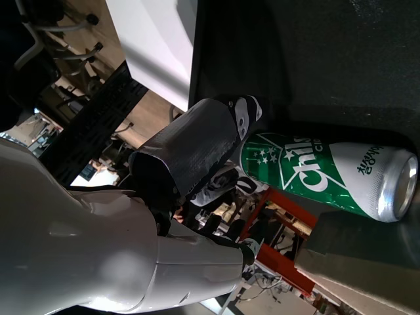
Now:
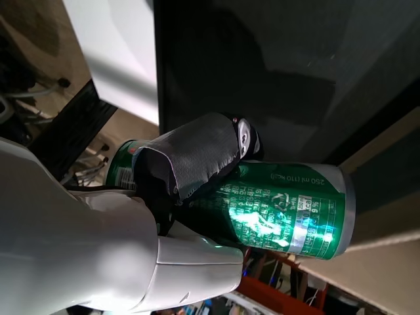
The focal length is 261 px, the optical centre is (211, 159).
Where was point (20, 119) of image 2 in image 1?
[49, 53]
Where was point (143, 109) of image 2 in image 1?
[173, 97]
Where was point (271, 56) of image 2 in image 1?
[307, 96]
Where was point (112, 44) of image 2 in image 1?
[149, 41]
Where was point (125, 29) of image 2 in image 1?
[163, 33]
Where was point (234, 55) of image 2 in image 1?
[270, 84]
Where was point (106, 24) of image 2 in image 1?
[144, 24]
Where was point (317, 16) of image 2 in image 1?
[362, 78]
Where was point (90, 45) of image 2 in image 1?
[127, 35]
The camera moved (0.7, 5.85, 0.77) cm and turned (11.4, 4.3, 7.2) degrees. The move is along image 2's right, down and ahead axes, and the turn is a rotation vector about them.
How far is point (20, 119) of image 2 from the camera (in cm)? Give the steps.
Same point in image 1: (49, 53)
Lens distortion: small
Without the rotation = (49, 53) rotated by (-11.4, -4.3, -7.2) degrees = (21, 128)
Parallax in y = 128 − 119 = 9 px, too small to triangulate
Estimated depth ≈ 176.5 cm
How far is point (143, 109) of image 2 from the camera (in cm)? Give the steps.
Same point in image 1: (173, 97)
Lens distortion: small
Without the rotation = (173, 97) rotated by (-11.4, -4.3, -7.2) degrees = (150, 156)
Parallax in y = 156 − 109 = 47 px
Pixels from centre = 156 − 159 = -3 px
Depth = (focal length × move down − pixels from centre × move ahead) / parallax = (261 × 5.85 − (-3) × 0.77) / 47 = (1526.85 − (-2.31)) / 47 = 1529.16 / 47 = 32.5 cm
